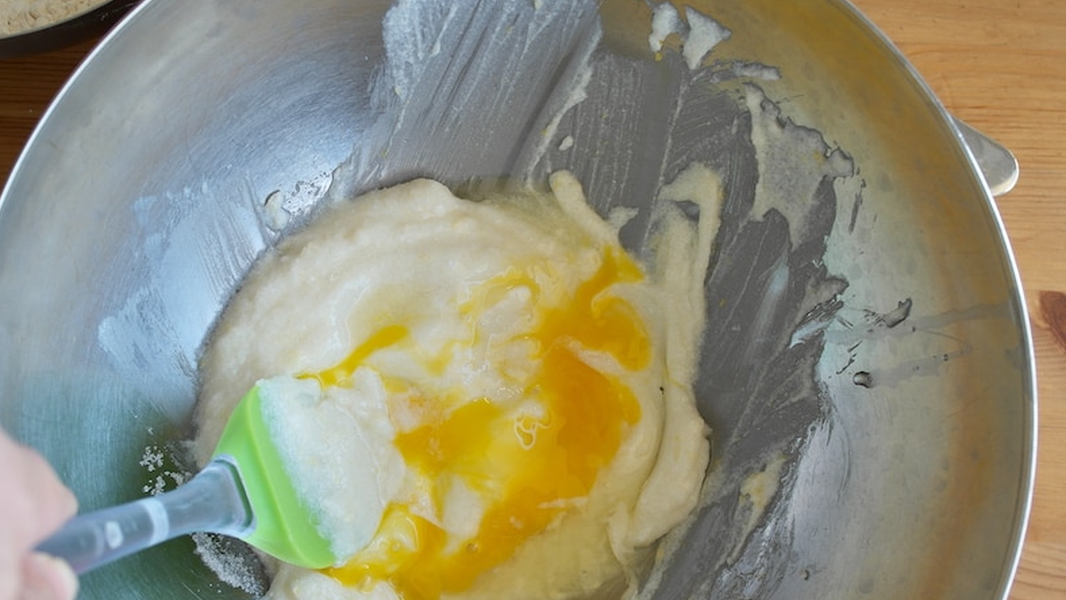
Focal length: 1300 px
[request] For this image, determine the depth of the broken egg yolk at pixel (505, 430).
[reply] 17.6 in.
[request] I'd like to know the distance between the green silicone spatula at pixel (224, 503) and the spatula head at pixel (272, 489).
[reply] 0.7 in.
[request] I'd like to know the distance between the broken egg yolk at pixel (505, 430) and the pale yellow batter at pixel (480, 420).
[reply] 0.4 in.
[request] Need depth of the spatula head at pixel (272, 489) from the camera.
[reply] 15.7 in.
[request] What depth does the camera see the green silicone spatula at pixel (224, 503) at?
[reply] 15.4 in.
